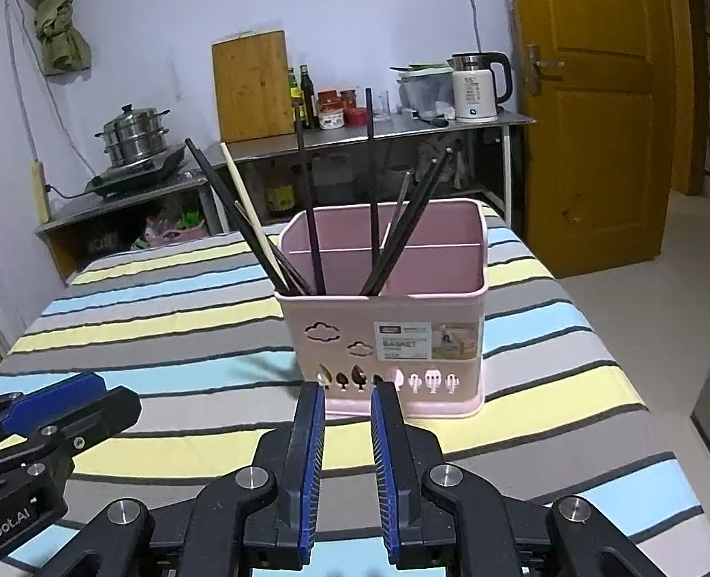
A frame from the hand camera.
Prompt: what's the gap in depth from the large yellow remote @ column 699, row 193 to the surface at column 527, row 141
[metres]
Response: I don't see any large yellow remote in this image.

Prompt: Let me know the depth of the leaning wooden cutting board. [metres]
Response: By my estimate, the leaning wooden cutting board is 1.51 meters from the camera.

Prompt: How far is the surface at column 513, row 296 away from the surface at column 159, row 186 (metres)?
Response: The distance separating the surface at column 513, row 296 and the surface at column 159, row 186 is roughly 1.24 meters.

